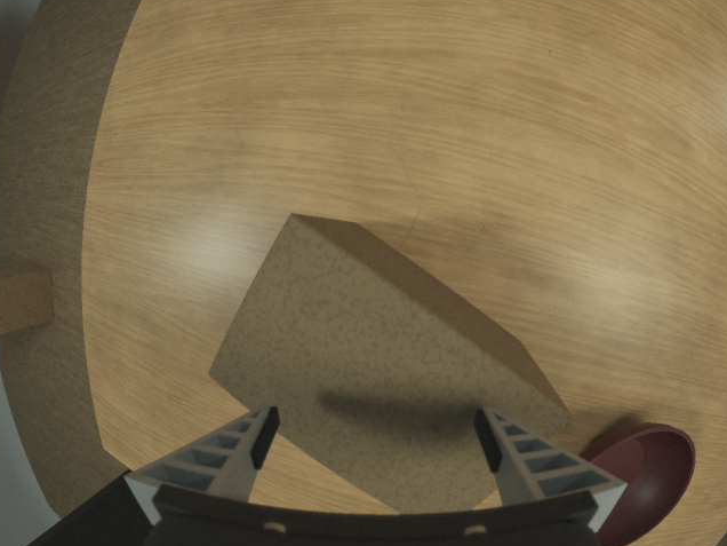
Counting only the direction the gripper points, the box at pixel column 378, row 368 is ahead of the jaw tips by 1.0cm.
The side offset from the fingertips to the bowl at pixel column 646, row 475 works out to 20.1cm right.
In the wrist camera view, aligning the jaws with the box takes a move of 0.0cm right and 1.2cm up.
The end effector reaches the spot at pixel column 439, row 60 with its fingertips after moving 3.5cm right, 14.8cm up and 10.8cm forward.
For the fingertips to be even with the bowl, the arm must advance 4.1cm.
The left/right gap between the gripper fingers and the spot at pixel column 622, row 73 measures 15.2cm right.
